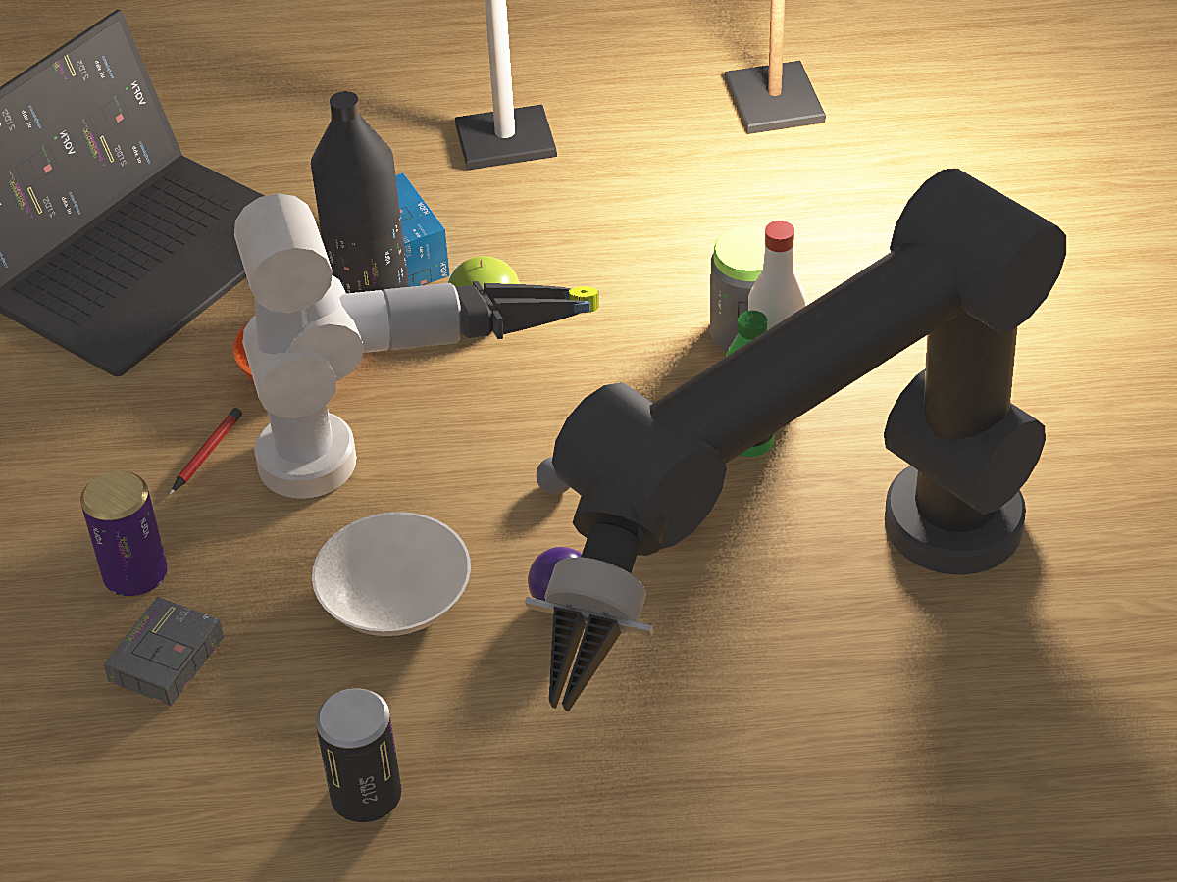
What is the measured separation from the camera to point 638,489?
192.4 centimetres

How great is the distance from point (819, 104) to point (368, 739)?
1.154 m

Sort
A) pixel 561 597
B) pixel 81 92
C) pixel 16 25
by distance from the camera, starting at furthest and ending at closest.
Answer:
pixel 16 25, pixel 81 92, pixel 561 597

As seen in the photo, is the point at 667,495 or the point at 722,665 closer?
the point at 667,495

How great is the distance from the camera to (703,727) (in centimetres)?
208.9

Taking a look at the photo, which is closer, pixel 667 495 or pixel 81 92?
pixel 667 495

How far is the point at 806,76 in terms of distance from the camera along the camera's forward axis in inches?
109.56

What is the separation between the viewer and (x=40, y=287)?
254.8 cm

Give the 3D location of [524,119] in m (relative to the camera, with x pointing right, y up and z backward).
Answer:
(-0.080, 0.399, -2.740)

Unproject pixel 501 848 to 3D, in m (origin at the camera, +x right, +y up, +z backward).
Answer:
(-0.079, -0.369, -2.001)

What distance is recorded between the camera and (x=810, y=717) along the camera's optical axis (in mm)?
2094

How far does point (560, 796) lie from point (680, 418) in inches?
14.74

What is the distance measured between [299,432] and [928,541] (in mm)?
649

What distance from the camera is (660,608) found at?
2.195m

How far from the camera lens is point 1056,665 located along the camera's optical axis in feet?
6.981

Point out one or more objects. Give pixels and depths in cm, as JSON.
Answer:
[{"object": "can", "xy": [359, 755], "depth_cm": 194.8}, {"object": "bowl", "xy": [391, 573], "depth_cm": 223.3}]

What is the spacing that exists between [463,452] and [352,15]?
839 millimetres

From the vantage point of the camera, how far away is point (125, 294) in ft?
8.321
